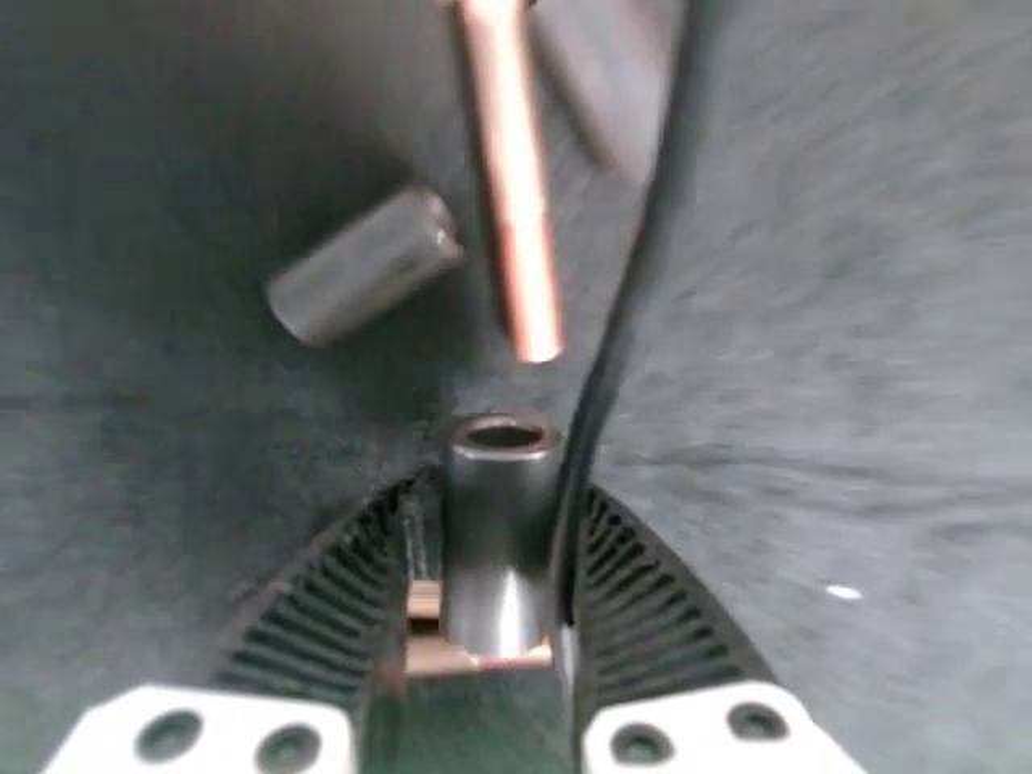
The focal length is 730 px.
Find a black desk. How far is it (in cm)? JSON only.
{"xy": [839, 405], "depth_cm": 16.2}
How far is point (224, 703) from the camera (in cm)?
7.7
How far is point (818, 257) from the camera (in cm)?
15.3
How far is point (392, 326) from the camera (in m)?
0.169
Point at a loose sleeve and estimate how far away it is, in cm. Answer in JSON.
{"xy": [363, 266], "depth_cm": 15.6}
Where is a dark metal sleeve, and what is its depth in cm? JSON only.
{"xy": [497, 550], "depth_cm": 11.4}
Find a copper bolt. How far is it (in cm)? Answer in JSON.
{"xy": [508, 194], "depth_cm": 15.5}
